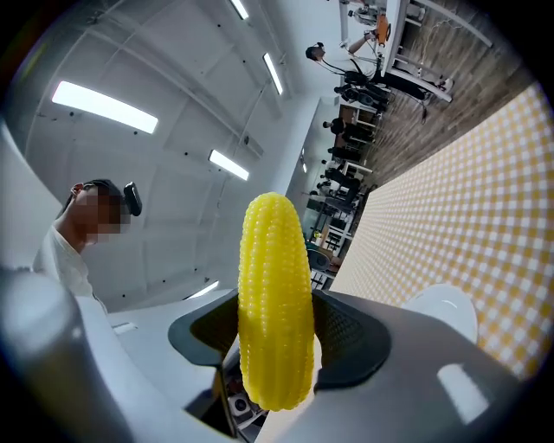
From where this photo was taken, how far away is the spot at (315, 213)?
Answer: 606.1 centimeters
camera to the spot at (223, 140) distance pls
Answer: 268.7 centimeters
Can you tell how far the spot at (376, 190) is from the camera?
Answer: 55.8 centimeters
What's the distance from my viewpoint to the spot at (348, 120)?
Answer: 355.6 centimeters
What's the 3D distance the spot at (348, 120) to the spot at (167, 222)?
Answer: 619.7 centimeters
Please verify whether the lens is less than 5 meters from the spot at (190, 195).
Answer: yes
